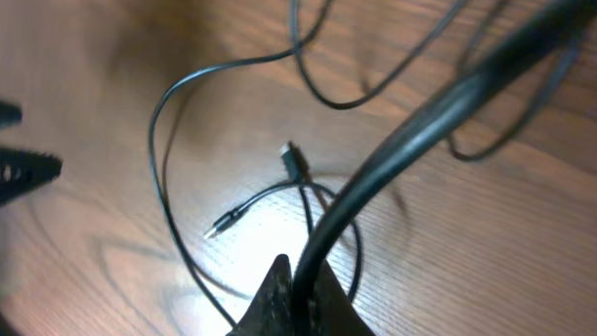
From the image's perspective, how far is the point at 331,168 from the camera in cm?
24.3

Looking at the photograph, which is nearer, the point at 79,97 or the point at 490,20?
the point at 490,20

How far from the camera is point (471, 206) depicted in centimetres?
21.4

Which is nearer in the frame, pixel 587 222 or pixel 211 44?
pixel 587 222

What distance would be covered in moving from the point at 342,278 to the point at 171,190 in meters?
0.170

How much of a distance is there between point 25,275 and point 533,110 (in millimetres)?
507

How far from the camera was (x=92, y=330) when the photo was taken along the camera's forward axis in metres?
0.318

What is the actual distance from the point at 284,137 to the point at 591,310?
22.6 cm

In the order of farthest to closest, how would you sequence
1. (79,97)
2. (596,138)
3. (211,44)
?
(79,97) > (211,44) > (596,138)

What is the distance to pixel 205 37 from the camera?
278 millimetres

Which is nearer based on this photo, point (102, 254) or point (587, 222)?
point (587, 222)

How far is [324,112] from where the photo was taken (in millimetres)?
245

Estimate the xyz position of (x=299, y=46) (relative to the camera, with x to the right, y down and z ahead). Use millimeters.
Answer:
(1, -97, 252)

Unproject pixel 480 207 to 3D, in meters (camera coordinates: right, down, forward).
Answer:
(0.121, 0.026, 0.213)

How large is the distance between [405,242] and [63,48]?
0.390m

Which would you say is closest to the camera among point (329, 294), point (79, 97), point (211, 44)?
point (329, 294)

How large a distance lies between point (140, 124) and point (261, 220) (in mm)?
153

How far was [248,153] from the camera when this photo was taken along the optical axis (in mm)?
265

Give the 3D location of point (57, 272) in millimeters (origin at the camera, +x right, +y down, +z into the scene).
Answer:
(-262, 113, 334)

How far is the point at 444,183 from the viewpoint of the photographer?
22.0 centimetres

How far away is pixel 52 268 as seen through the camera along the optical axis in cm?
33.6

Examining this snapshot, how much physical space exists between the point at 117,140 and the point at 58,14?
16.4cm

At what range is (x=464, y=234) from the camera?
8.49 inches
